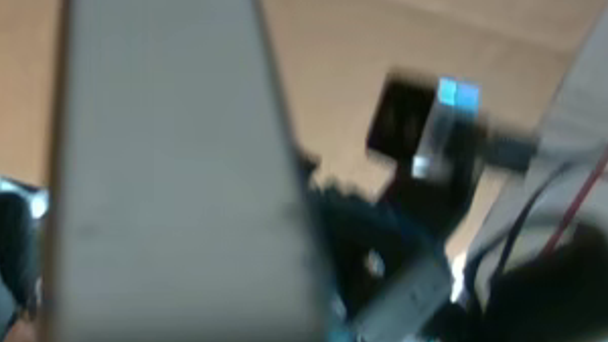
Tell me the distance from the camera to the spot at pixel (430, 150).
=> 30.7 cm.
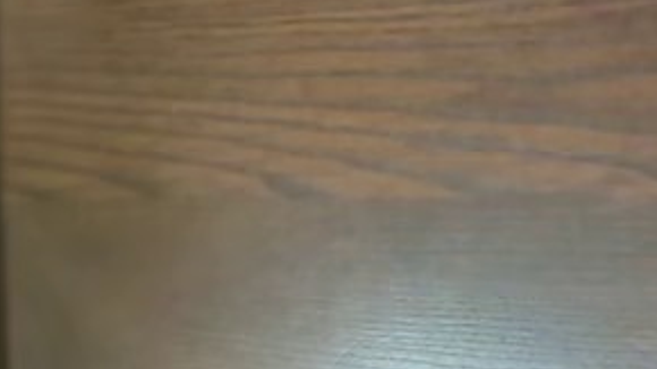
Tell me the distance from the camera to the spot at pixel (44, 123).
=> 44.5 cm.
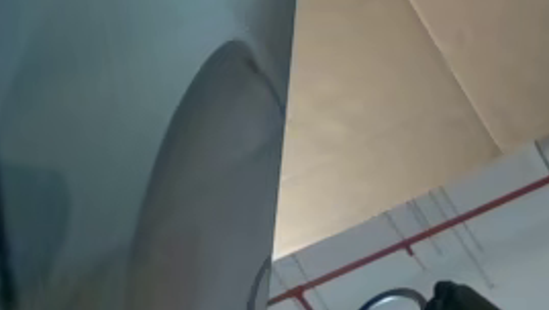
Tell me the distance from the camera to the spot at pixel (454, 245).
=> 355.6 cm.
